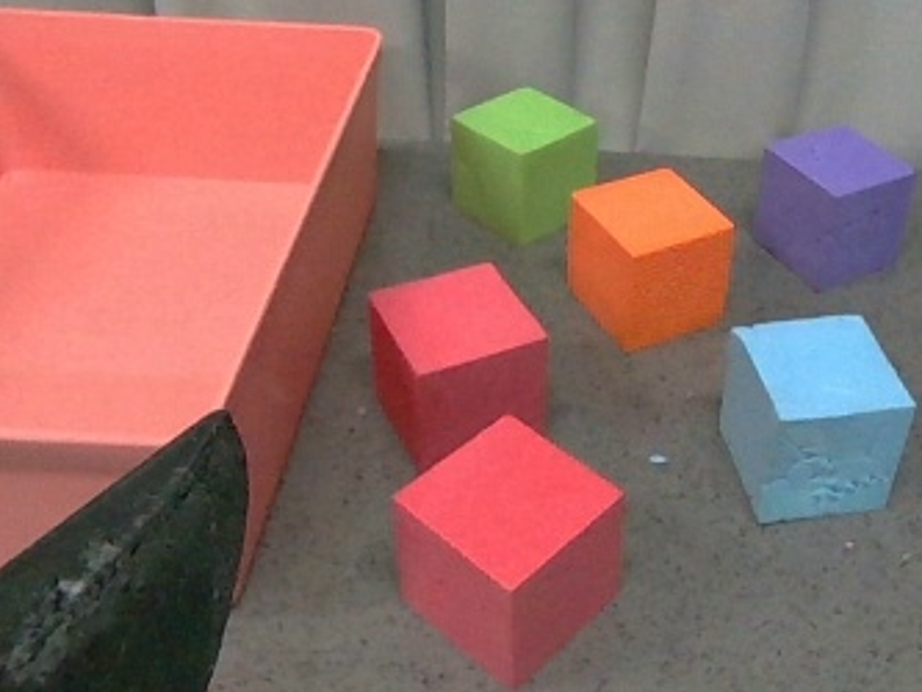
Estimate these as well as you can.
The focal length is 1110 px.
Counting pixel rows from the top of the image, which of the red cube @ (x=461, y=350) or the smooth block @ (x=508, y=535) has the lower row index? The red cube.
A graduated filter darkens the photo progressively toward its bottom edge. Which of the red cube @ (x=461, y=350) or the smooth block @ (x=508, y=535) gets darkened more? The smooth block.
